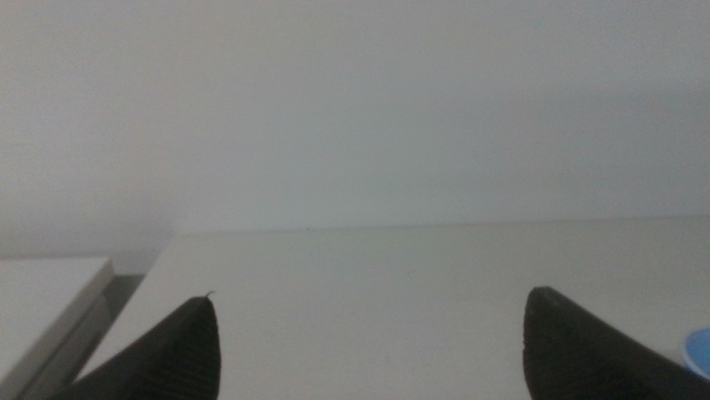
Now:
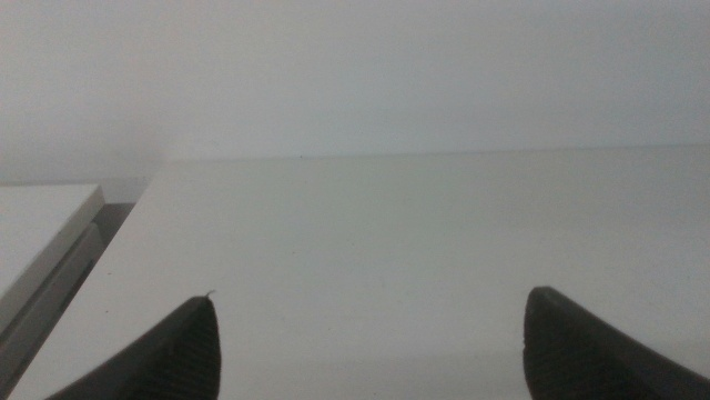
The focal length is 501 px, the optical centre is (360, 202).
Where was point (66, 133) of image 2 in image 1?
[81, 207]
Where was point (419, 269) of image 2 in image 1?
[424, 344]
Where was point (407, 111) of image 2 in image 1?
[409, 186]
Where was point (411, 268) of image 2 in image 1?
[415, 343]
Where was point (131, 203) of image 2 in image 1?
[141, 275]
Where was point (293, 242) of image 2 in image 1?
[299, 317]
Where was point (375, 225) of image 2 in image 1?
[379, 298]
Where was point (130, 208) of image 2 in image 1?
[140, 279]
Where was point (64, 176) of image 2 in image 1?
[76, 248]
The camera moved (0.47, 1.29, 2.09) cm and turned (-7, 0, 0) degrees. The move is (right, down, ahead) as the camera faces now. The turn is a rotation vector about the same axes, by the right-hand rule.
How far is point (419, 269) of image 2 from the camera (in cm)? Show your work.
Match in image 1: (424, 344)
Lens distortion: small
Corrected for the turn = (424, 344) rotated by (7, 0, 0) degrees = (422, 280)
Disparity in y = 280 - 269 = 11 px
Pixels from centre = 280 - 202 = 78 px
Depth = (focal length * move down - pixels from centre * move ahead) / disparity = (501 * 1.29 - 78 * 2.09) / 11 = (646.29 - 163.02) / 11 = 483.27 / 11 = 43.9 cm
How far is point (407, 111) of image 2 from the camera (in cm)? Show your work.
Match in image 1: (409, 186)
Lens distortion: small
Corrected for the turn = (409, 186) rotated by (7, 0, 0) degrees = (410, 124)
Disparity in y = 124 - 111 = 13 px
Pixels from centre = 124 - 202 = -78 px
Depth = (focal length * move down - pixels from centre * move ahead) / disparity = (501 * 1.29 - (-78) * 2.09) / 13 = (646.29 - (-163.02)) / 13 = 809.31 / 13 = 62.3 cm
